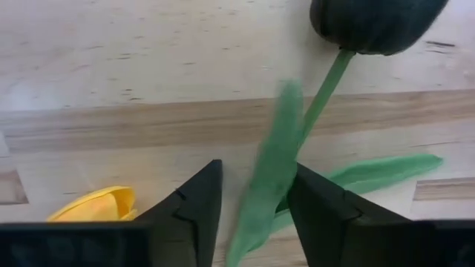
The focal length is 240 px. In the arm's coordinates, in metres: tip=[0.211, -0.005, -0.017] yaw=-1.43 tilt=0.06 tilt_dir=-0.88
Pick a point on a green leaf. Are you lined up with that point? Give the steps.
Green leaf: at (274, 163)
Spot straight below the gripper: (259, 172)
Offset right in the picture ≈ 0.006 m
Offset up in the picture ≈ 0.007 m
Picture right, in the arm's axes = (cos(yaw), sin(yaw)) = (cos(-1.43), sin(-1.43)) = (0.140, -0.990)
Picture up, in the arm's axes = (-sin(yaw), cos(yaw)) = (0.990, 0.140)
Move = offset right · picture right + offset up · picture up = 0.006 · (0.140, -0.990) + 0.007 · (0.990, 0.140) = (0.008, -0.005) m
Target = tip + move = (0.211, -0.005) + (0.008, -0.005) = (0.219, -0.010) m
Length of the move = √(0.008² + (-0.005)²) = 0.009 m
Lined up (within 0.02 m)? 0.009 < 0.02, so yes
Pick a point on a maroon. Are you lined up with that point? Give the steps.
Maroon: at (378, 23)
Spot straight below the gripper: (259, 172)
Offset right in the picture ≈ 0.028 m
Offset up in the picture ≈ 0.061 m
Picture right, in the arm's axes = (cos(yaw), sin(yaw)) = (cos(-1.43), sin(-1.43)) = (0.140, -0.990)
Picture up, in the arm's axes = (-sin(yaw), cos(yaw)) = (0.990, 0.140)
Move = offset right · picture right + offset up · picture up = 0.028 · (0.140, -0.990) + 0.061 · (0.990, 0.140) = (0.064, -0.019) m
Target = tip + move = (0.211, -0.005) + (0.064, -0.019) = (0.275, -0.024) m
Length of the move = √(0.064² + (-0.019)²) = 0.067 m
Lined up (within 0.02 m)? 0.067 ≥ 0.02, so no
